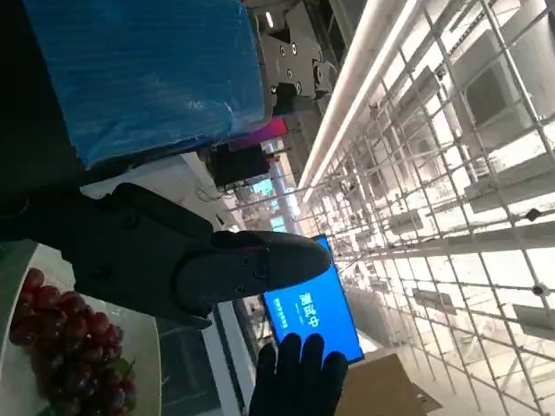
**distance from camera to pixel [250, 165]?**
212.7 cm

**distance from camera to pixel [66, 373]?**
28.2 cm

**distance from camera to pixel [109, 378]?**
30.3 cm

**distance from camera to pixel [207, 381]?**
139.5 cm

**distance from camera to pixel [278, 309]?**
146.0 cm

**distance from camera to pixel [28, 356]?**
26.8 cm

